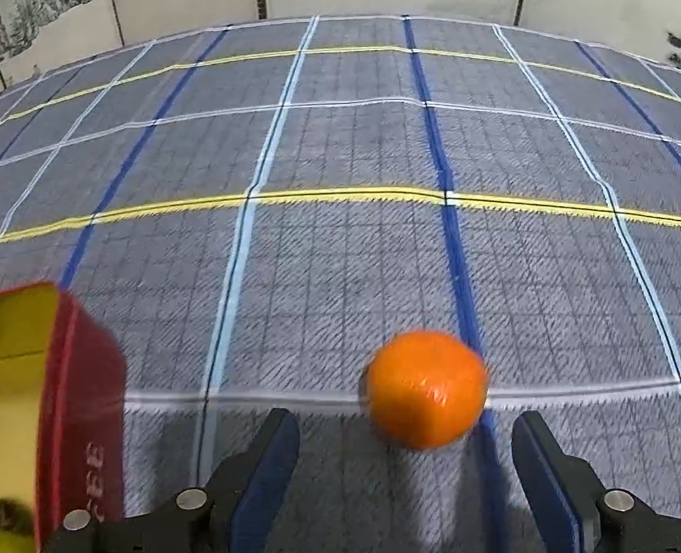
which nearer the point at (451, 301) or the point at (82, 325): the point at (82, 325)
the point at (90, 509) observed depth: 10 cm
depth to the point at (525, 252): 19 cm
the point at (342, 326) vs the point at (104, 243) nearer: the point at (342, 326)
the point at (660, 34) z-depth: 54 cm
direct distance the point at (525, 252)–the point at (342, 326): 10 cm
